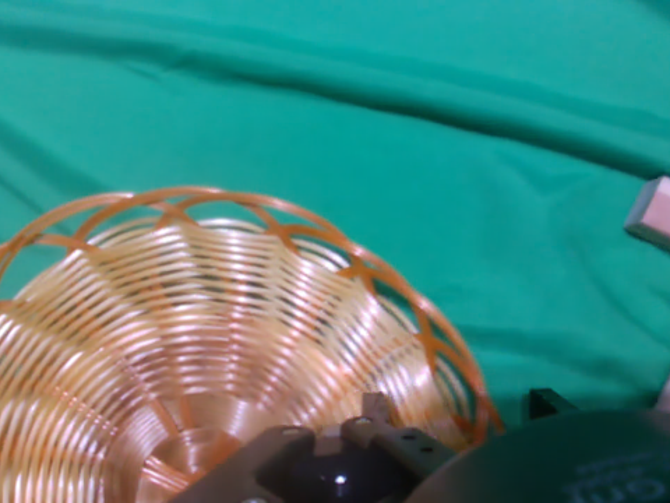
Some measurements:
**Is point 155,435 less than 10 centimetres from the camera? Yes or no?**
no

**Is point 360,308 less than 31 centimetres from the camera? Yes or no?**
yes

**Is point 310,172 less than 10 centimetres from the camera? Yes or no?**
no

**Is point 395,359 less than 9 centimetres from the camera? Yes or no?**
no

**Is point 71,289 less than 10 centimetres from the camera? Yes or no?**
no

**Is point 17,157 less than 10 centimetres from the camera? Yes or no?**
no

